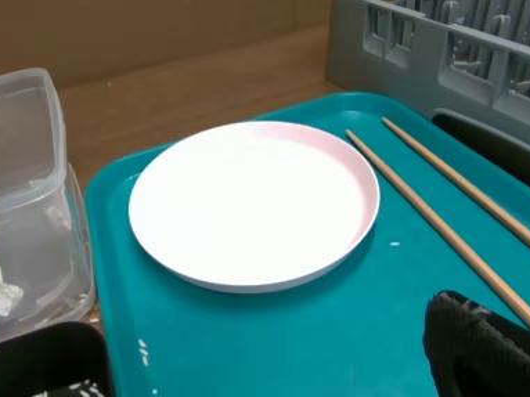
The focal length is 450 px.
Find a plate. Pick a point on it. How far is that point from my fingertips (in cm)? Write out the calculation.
Where the fingertips would meet: at (208, 308), depth: about 9.5 cm
Plate: at (256, 198), depth: about 34.9 cm
Forward = object depth - fingertip depth = 34.9 - 9.5 = 25.4 cm
Right of the fingertips: about 3.5 cm
Down from the fingertips: about 0.4 cm
Total distance = sqrt(forward^2 + right^2 + down^2) = sqrt(25.4^2 + 3.5^2 + 0.4^2) = 25.6 cm
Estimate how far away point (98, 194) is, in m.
0.38
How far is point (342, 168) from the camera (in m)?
0.37
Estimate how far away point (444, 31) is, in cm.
35.9
